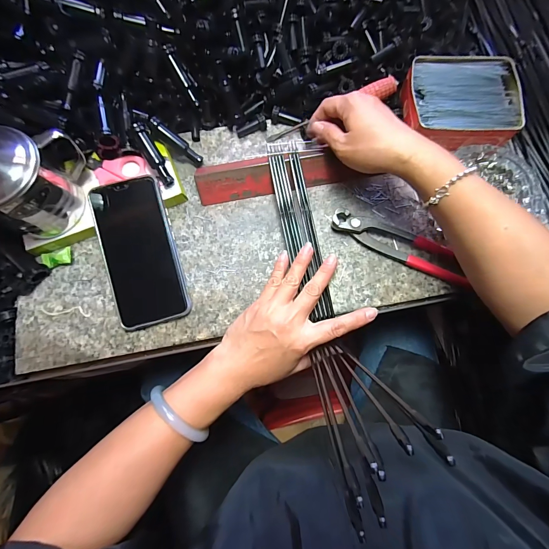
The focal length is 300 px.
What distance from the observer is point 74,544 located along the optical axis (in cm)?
24.8

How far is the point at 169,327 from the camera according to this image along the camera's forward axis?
0.337 meters

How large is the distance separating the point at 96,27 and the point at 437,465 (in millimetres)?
542

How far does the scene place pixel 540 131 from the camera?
14.14 inches

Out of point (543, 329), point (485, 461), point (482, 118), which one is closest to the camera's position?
point (543, 329)

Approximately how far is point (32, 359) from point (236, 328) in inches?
8.71

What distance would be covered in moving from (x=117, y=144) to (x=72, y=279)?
0.158m

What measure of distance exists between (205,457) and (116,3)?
56.6 centimetres

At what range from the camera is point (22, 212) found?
0.293 meters

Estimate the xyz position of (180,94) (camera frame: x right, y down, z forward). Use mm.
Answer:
(-110, -213, 359)

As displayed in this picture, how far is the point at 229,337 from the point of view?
1.032 feet

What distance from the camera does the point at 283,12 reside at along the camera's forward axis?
0.345m

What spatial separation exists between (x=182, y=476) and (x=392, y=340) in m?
0.363

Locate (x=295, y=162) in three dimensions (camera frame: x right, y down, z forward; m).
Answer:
(0.024, -0.128, 0.342)

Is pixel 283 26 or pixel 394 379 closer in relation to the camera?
pixel 283 26

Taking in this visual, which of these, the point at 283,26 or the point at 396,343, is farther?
the point at 396,343

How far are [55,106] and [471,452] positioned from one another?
0.536 metres

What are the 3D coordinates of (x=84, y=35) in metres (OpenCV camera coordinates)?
(-0.200, -0.254, 0.327)

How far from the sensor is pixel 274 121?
1.239ft

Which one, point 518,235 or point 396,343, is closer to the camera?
point 518,235

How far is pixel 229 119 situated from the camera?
1.229ft

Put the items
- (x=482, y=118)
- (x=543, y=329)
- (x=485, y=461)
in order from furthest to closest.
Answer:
(x=482, y=118)
(x=485, y=461)
(x=543, y=329)

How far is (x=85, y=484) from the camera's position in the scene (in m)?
0.263
